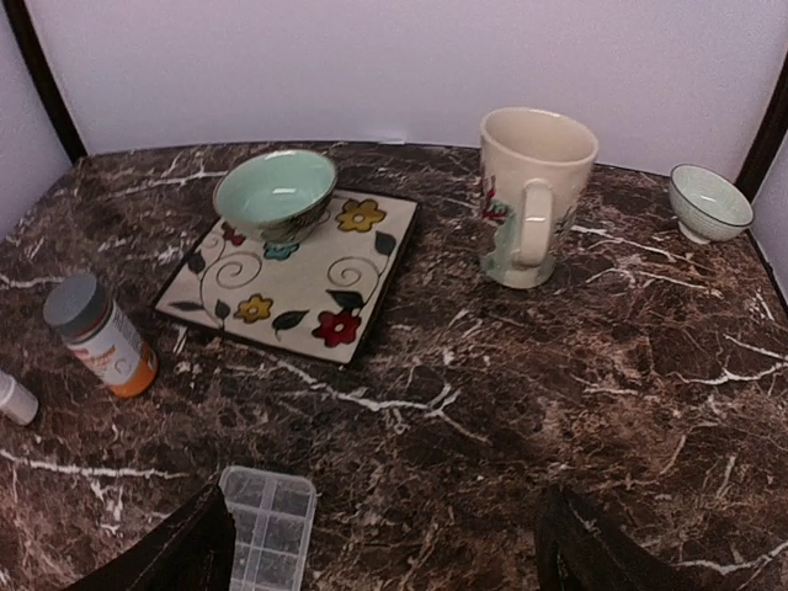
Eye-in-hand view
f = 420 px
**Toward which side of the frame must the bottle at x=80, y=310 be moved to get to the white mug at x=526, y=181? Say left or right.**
right

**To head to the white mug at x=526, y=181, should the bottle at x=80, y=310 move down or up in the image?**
up

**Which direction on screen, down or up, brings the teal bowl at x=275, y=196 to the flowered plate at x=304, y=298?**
down

